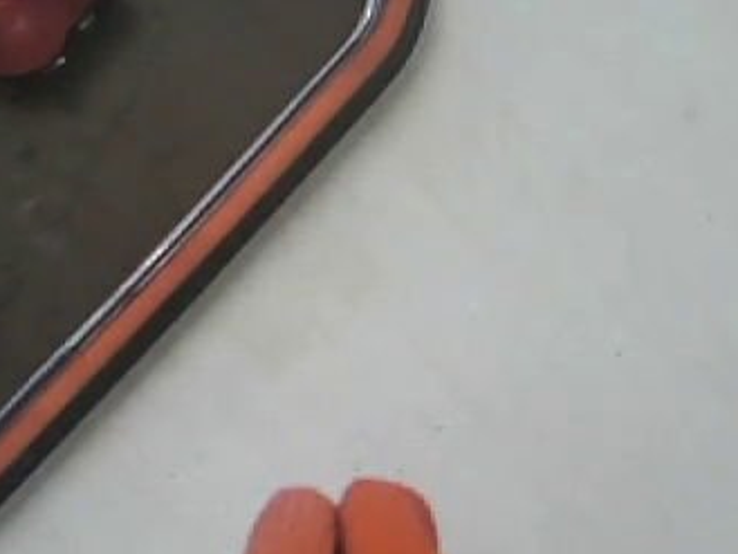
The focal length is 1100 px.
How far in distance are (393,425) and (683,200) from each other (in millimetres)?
101

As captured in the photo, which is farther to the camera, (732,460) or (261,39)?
(732,460)

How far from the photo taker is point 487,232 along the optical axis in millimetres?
295

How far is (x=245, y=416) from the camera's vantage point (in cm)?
28.3

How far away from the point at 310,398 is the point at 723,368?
116 mm

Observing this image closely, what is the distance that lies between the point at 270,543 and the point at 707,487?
0.236 metres

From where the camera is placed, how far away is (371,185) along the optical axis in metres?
0.288

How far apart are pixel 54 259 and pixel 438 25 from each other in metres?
0.115

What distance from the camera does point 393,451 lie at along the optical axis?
0.291m

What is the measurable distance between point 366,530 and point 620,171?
217 millimetres

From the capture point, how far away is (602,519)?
0.304 metres

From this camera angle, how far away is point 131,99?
272mm

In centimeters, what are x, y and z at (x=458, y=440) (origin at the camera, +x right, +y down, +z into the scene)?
(2.4, 4.4, 29.5)

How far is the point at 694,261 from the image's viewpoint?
0.307m

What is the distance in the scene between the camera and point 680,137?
0.306m

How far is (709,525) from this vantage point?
0.310 metres

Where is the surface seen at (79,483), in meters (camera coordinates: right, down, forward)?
(-0.072, 0.051, 0.275)

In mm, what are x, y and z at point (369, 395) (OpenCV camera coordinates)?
(0, 31, 290)
